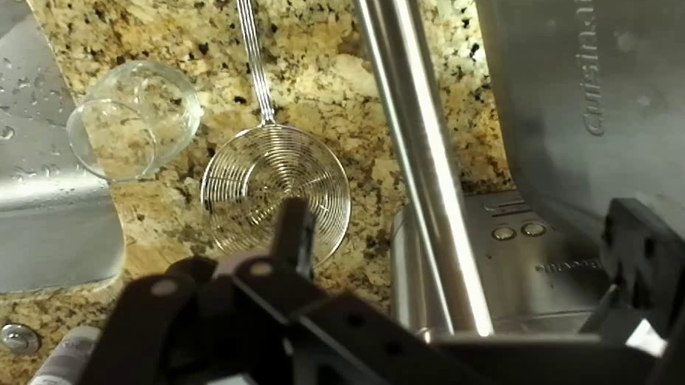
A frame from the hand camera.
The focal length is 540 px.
What's the depth of the spot at pixel 60,45 in this frame in inches? Number only. -> 20
What's the depth of the spot at pixel 84,121 in this frame in inches? Number only. -> 20
What's the depth of the spot at pixel 301,38 in this frame in inches? Number only. -> 18
What's the depth of the spot at pixel 423,346 in this frame in inches? Number only. -> 3
What's the depth of the spot at pixel 161,318 in this frame in inches? Number only. -> 4
What's the depth of the spot at pixel 8,128 in this frame in inches? Number only. -> 30
Can you measure the spot at pixel 8,128 to the spot at pixel 423,346 in inches? Number only. -> 32
What's the camera's distance to the spot at pixel 67,15 in inches? Number only. -> 19
